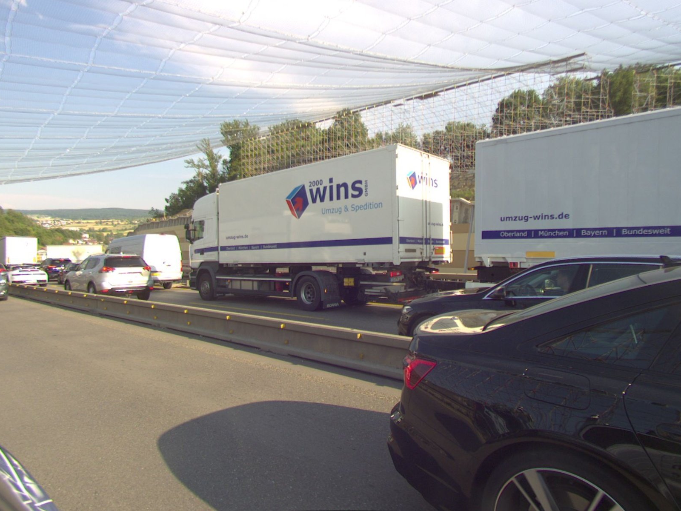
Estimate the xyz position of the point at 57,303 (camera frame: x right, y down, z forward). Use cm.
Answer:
(-945, 156, 1432)

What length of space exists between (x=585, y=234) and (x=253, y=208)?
30.2 ft

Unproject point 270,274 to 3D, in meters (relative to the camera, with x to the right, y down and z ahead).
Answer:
(-2.40, 0.64, 14.58)

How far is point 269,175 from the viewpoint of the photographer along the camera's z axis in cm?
1265

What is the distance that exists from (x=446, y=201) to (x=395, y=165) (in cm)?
241

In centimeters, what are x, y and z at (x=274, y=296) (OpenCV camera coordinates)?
(-196, 119, 1266)

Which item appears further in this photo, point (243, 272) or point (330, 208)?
point (243, 272)

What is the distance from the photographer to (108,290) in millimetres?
13492

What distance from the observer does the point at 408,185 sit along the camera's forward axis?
9.96 meters

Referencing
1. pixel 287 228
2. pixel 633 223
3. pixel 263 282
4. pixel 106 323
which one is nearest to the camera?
pixel 633 223

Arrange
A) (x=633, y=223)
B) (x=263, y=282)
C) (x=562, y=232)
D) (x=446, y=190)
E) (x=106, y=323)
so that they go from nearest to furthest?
(x=633, y=223) → (x=562, y=232) → (x=106, y=323) → (x=446, y=190) → (x=263, y=282)

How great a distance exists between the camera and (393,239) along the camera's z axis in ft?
31.9

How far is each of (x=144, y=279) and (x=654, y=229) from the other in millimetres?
13898

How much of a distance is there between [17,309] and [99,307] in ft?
13.5

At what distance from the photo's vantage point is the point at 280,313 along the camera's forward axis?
37.7ft

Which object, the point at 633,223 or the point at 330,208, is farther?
the point at 330,208

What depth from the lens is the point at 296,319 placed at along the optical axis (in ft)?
34.1

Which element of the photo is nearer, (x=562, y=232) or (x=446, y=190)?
(x=562, y=232)

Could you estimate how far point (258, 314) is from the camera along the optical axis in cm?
1146

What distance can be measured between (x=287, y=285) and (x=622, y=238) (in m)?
8.16

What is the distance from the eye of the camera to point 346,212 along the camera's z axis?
1065 centimetres

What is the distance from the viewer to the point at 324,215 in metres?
11.1

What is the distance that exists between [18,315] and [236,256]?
6169 mm
